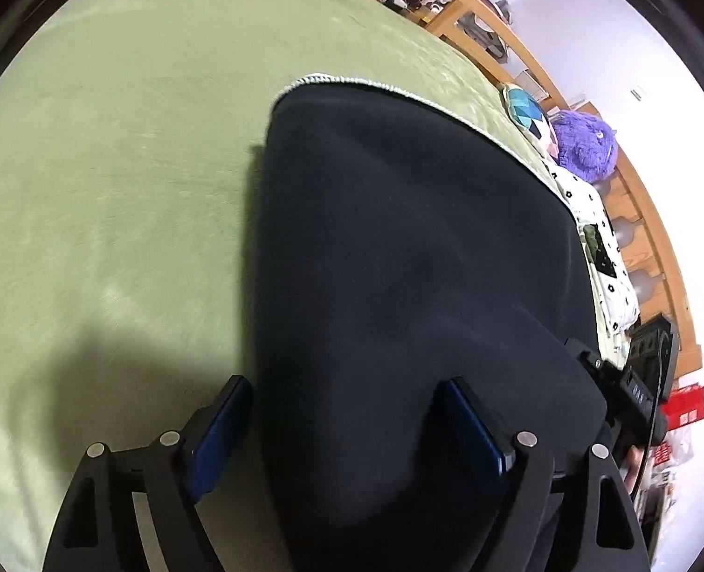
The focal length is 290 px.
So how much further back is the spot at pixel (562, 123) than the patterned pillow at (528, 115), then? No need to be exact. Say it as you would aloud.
one hundred thirty-seven millimetres
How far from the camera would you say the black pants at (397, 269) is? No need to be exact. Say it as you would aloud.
one hundred eleven millimetres
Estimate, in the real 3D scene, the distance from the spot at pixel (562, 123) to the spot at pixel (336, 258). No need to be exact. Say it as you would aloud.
one thousand four hundred twenty-two millimetres
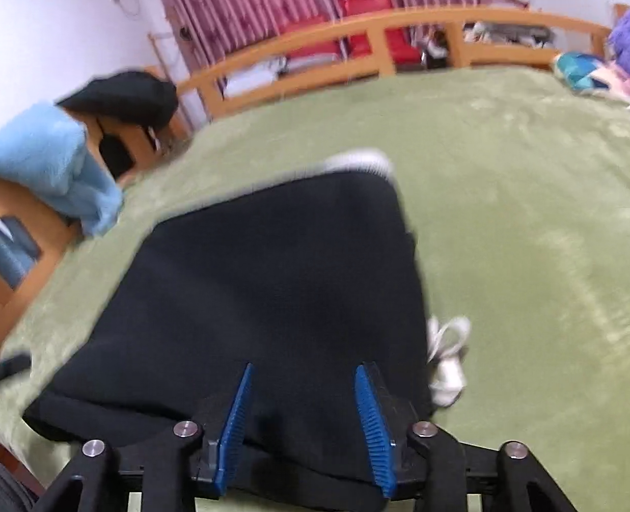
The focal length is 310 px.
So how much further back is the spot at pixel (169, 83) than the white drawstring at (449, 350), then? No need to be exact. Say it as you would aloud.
seven hundred ten millimetres
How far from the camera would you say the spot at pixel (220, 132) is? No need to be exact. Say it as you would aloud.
one thousand seventeen millimetres
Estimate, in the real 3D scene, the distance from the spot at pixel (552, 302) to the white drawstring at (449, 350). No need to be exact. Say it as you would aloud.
one hundred millimetres
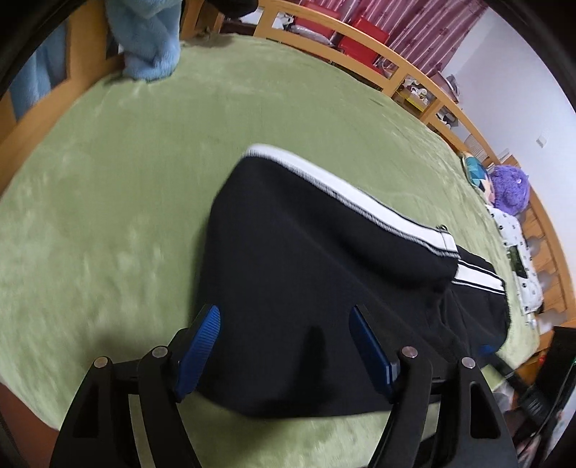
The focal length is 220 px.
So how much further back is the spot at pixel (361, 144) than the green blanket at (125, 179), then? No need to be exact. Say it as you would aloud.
two hundred thirty-four millimetres
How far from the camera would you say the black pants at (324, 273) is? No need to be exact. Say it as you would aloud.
one hundred seventy-five millimetres
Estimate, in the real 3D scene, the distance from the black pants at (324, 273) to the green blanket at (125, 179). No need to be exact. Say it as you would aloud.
two hundred twenty-three millimetres
